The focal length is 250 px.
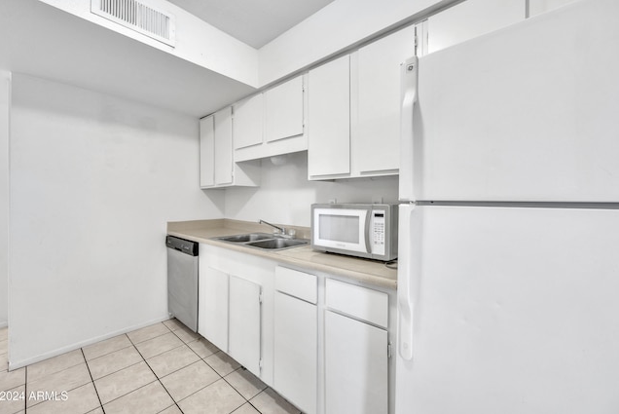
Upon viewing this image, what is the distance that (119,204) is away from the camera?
231 centimetres

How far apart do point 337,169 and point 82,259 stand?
228 cm

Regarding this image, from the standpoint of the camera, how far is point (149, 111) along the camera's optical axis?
2479mm

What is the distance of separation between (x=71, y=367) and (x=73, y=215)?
3.81 ft

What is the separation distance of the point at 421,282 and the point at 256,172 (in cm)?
209

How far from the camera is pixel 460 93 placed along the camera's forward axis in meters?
0.70

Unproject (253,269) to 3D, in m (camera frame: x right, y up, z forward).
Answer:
(-0.37, -0.41, 1.64)

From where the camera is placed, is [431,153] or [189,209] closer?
[431,153]

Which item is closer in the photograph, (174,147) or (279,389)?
(279,389)

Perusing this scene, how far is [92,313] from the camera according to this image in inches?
85.3

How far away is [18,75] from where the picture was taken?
1826 mm

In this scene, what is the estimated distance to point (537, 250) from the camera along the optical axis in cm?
60

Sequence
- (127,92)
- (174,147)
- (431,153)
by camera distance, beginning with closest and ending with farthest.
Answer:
1. (431,153)
2. (127,92)
3. (174,147)

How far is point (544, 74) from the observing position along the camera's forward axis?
1.93 ft

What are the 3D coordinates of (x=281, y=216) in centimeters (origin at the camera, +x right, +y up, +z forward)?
(-27, -9, 239)

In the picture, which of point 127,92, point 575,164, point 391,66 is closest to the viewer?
point 575,164

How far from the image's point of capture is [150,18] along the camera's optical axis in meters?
1.50

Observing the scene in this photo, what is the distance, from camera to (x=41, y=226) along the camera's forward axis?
1.94 m

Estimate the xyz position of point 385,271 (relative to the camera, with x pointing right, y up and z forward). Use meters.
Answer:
(0.34, -0.29, 1.12)

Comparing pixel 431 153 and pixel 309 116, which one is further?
pixel 309 116

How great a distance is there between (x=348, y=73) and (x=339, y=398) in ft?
5.71

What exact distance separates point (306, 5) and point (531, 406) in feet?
7.01

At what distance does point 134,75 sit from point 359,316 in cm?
227
